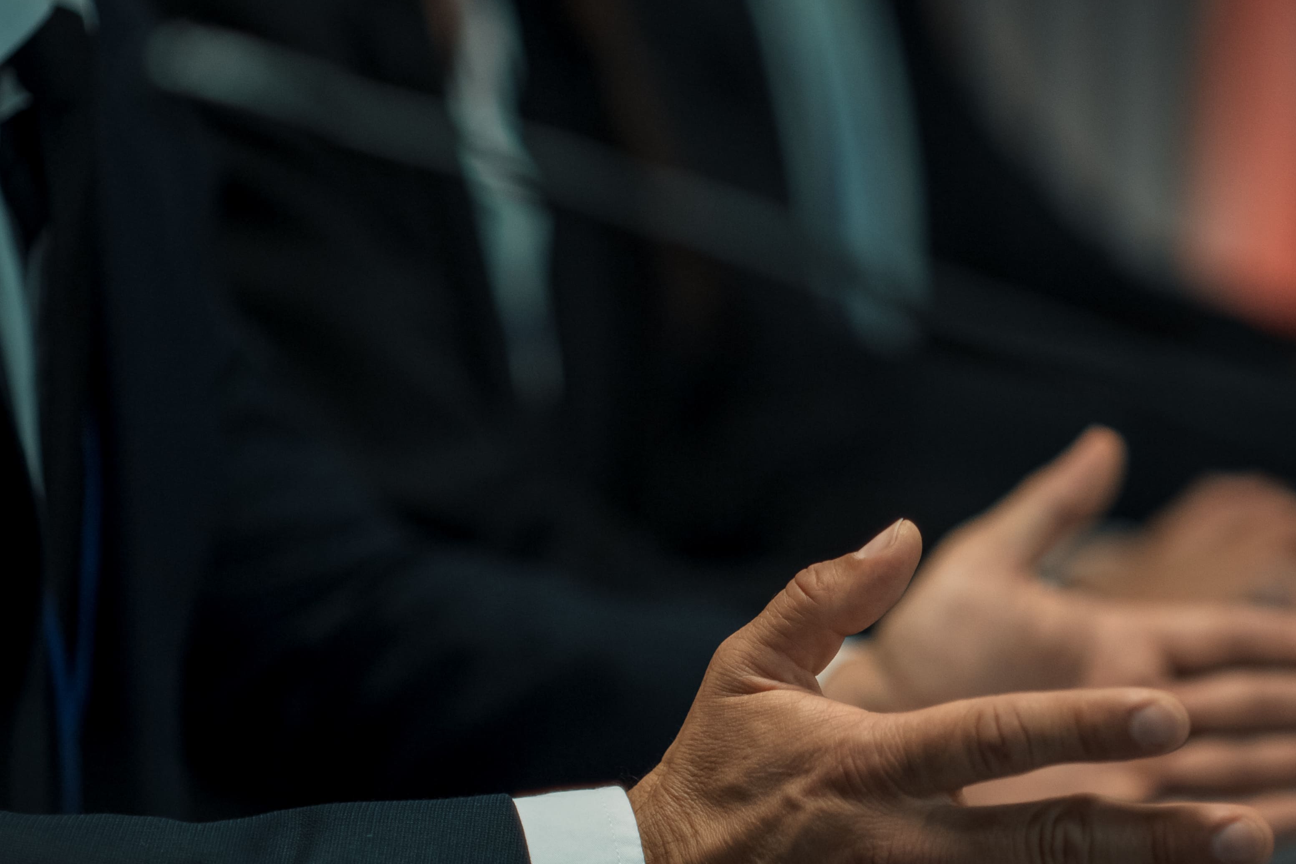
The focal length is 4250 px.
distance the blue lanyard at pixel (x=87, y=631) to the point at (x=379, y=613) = 0.16 m
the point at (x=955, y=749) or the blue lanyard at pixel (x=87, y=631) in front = the point at (x=955, y=749)
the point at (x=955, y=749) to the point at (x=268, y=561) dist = 0.44 m
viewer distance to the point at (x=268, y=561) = 1.38 m
